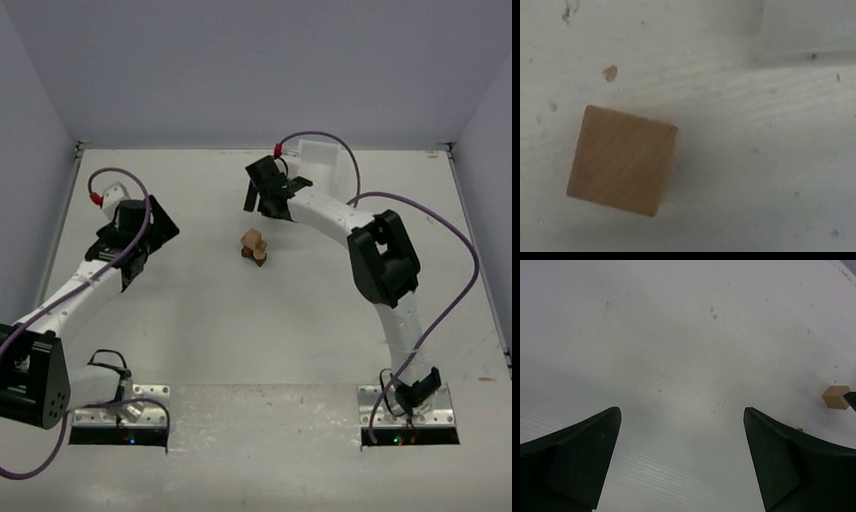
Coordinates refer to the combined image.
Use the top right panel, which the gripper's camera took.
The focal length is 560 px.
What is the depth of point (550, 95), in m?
0.203
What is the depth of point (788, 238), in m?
0.199
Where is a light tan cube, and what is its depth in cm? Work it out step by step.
Pixel: (622, 160)
Edges: (576, 150), (669, 172)
Size in the image = √((669 − 576)² + (172 − 150)²) = 96 px
True size ≈ 3.0 cm
Distance from the camera = focal length × true size ÷ size in the image = 560 × 3.0 ÷ 96 = 17.5 cm
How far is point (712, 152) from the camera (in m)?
0.198
